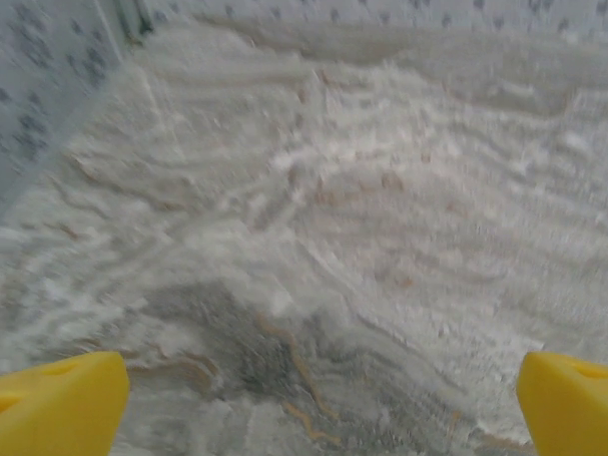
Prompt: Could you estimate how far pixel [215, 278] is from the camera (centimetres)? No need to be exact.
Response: Pixel [215, 278] sits about 21 cm away.

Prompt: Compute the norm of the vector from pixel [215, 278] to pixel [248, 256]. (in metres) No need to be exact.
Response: The distance is about 0.02 m.

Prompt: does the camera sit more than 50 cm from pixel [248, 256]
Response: no

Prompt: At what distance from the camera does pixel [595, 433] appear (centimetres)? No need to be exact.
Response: I'd estimate 7 cm.

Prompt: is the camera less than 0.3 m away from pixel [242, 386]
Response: yes

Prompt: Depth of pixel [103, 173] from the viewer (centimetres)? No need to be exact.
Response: About 26 cm from the camera.

